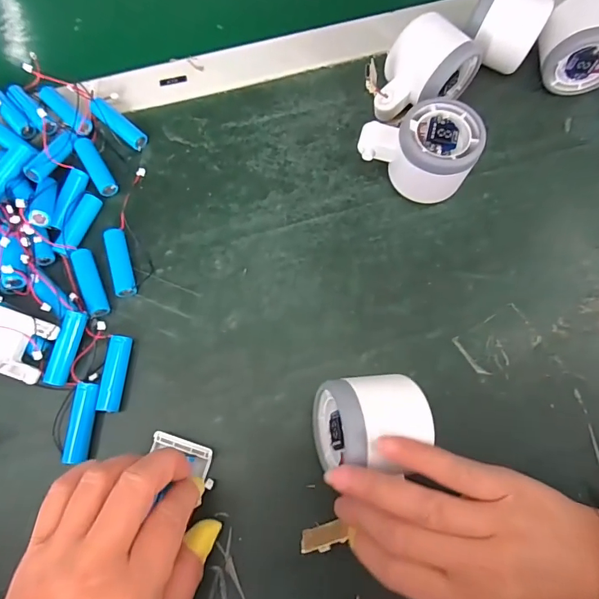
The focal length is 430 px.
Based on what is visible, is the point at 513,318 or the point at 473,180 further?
the point at 473,180

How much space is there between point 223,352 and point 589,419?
0.25m

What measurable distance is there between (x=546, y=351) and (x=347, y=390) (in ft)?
0.54

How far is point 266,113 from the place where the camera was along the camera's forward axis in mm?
366

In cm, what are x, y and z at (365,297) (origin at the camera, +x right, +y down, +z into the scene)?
(4.9, -0.1, 31.7)

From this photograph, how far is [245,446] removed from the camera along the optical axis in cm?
28.6

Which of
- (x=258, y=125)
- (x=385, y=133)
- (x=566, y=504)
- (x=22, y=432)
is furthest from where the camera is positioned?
(x=258, y=125)

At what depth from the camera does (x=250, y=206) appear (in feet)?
1.11

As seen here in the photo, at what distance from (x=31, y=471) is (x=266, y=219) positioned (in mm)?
236

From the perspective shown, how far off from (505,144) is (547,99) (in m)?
0.06

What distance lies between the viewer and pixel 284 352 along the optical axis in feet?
1.00

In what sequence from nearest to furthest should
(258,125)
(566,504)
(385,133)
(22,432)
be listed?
1. (566,504)
2. (22,432)
3. (385,133)
4. (258,125)

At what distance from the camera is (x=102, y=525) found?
203mm

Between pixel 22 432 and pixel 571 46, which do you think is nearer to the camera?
pixel 22 432

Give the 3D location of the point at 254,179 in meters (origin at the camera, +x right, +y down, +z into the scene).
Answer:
(-0.036, -0.097, 0.346)

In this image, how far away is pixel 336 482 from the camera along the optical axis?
21.7 centimetres

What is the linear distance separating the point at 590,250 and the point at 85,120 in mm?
408

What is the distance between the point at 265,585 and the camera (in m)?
0.26

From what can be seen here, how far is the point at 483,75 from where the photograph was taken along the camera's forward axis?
0.37 m

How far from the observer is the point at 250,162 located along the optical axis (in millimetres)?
351

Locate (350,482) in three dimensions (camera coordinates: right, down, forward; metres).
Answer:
(0.025, 0.091, 0.212)

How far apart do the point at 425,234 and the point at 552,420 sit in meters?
0.16

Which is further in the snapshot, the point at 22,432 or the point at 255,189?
the point at 255,189
